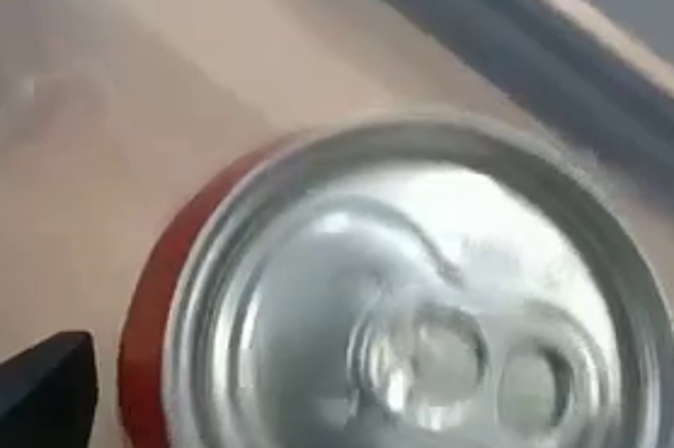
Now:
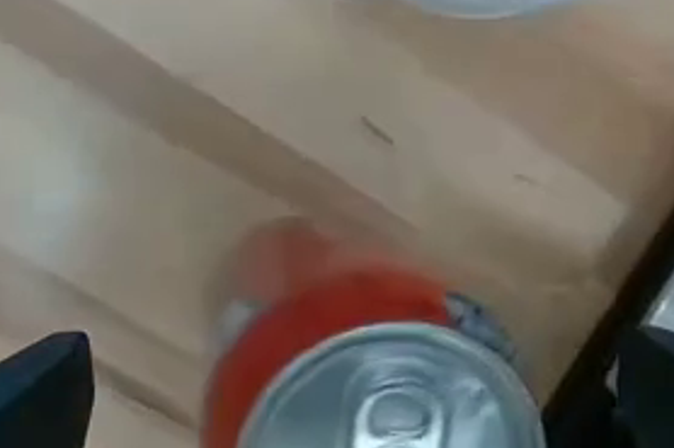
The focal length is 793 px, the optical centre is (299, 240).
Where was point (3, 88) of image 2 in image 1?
out of view
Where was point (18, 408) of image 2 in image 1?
on the gripper
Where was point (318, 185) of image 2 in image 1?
out of view
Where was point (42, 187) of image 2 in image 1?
out of view
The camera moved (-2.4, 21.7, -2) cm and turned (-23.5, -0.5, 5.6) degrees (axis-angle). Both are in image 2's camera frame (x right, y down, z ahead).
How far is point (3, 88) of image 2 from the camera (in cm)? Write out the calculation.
Match in image 1: out of view, so can't triangulate
Depth by eye ≈ 23.5 cm
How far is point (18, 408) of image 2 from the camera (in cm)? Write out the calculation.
Match in image 1: it moves with the camera, so can't triangulate
Depth by eye ≈ 8.4 cm
